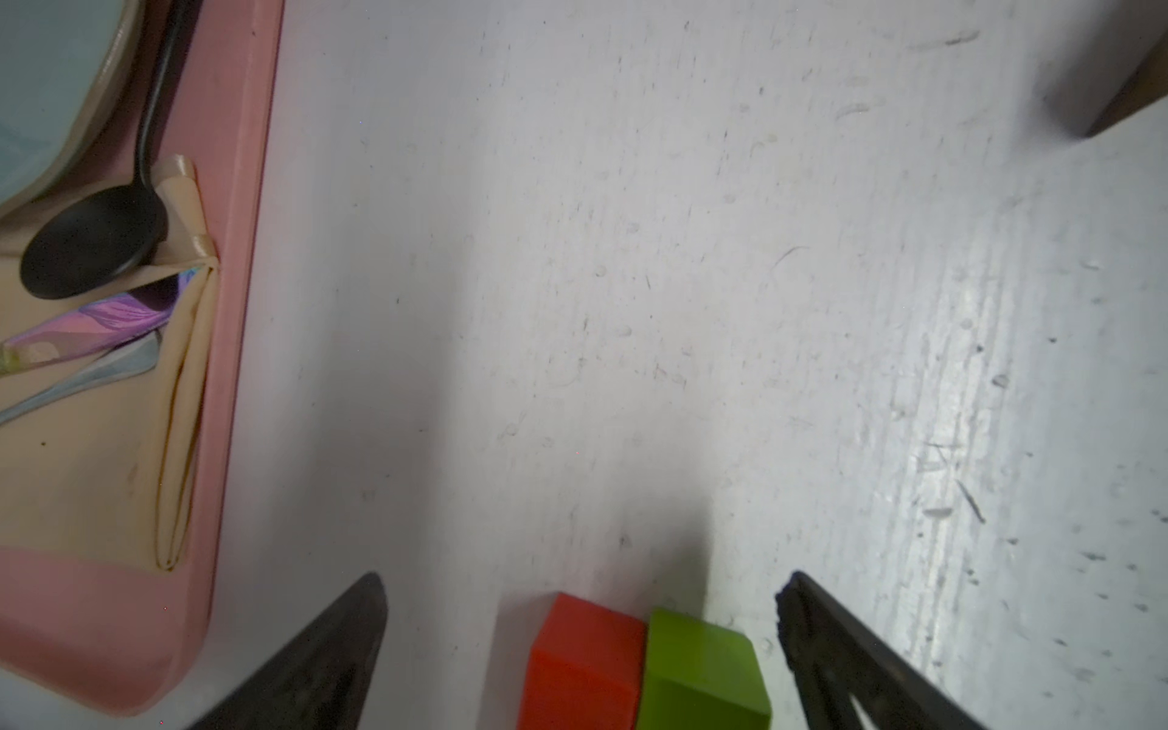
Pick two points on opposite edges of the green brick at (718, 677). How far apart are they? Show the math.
Physical size ≈ 3.2 cm
Edge pixels: (645, 668), (763, 683)
Size in the image = √((763 − 645)² + (683 − 668)²) = 119 px
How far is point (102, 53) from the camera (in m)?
0.175
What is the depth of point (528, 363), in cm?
14.0
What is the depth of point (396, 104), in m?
0.156
